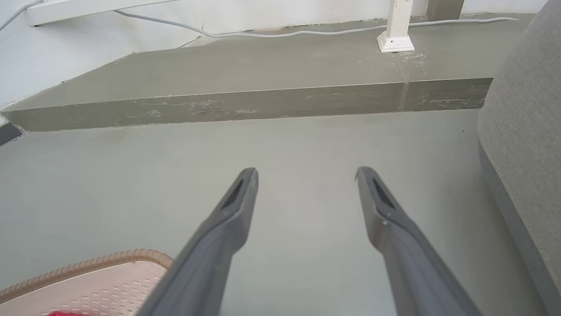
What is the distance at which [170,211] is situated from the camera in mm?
459

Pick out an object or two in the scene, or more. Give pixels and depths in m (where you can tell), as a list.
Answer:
- low raised step [257, 73]: 0.579 m
- glossy grey floor [303, 140]: 0.515 m
- white wall [22, 73]: 0.665 m
- white post [399, 6]: 0.490 m
- pale cable [277, 35]

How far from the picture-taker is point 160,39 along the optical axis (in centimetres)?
78.5

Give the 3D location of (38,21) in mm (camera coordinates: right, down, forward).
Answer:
(-584, -330, 608)

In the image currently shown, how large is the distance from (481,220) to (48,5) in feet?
3.180

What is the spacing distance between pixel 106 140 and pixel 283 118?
438 millimetres

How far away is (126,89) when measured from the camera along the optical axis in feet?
2.091

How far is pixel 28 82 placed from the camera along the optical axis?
0.683m

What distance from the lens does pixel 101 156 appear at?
1.957 ft

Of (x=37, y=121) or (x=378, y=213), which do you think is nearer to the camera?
(x=378, y=213)

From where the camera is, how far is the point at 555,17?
201 mm

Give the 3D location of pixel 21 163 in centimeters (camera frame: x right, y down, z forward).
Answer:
(-64.5, 1.5, 63.9)

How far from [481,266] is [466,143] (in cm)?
22.6

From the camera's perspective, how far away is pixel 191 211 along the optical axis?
0.450m

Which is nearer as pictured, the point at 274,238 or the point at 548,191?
the point at 548,191

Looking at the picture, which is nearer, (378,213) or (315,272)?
(378,213)

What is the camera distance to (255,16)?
0.780m

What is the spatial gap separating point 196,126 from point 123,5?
306 mm
